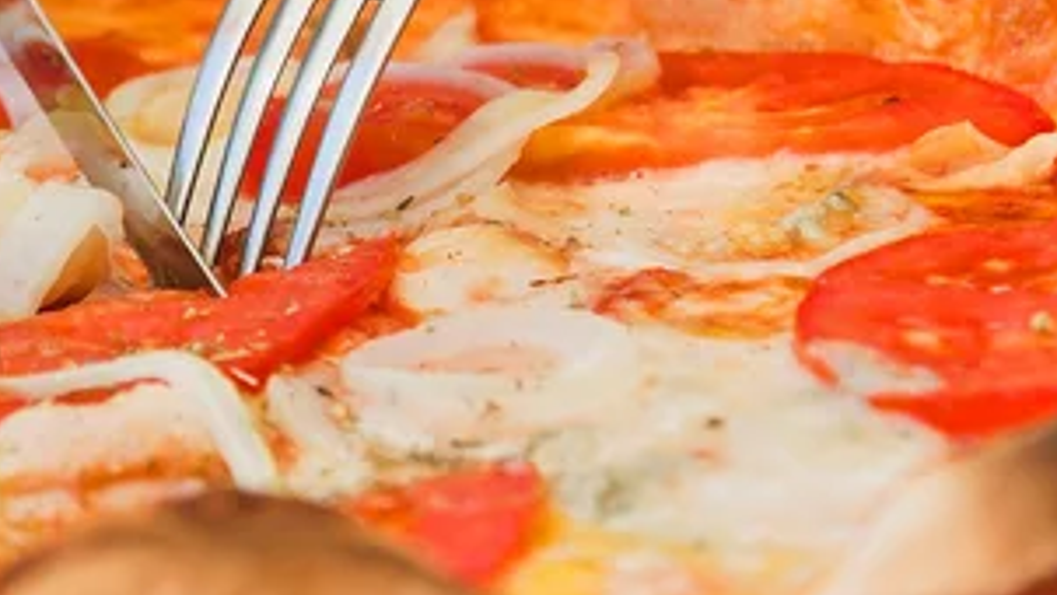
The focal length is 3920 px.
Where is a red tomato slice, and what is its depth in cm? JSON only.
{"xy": [775, 110], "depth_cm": 53.8}
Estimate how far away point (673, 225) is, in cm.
50.5
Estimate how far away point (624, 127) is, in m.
0.529
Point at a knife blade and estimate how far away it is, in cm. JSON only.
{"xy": [54, 68], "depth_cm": 52.0}
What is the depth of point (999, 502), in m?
0.378
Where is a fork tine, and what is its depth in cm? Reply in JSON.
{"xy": [302, 110], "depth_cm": 50.0}
